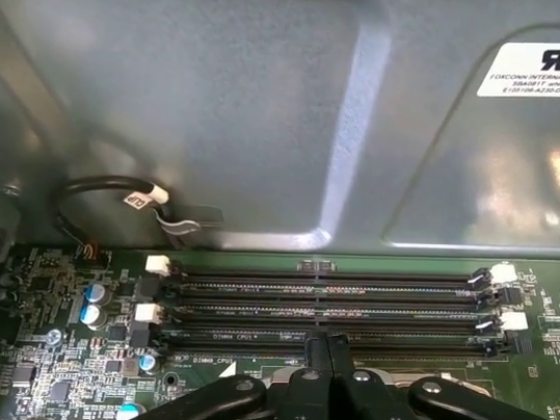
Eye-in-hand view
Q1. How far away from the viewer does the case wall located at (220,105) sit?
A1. I'd say 11.4 centimeters.

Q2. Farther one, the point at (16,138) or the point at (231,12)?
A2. The point at (16,138) is the more distant one.

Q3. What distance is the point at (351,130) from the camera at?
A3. It's 11.8 centimeters away.

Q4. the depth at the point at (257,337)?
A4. The depth is 17.2 centimeters.

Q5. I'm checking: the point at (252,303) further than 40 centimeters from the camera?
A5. No

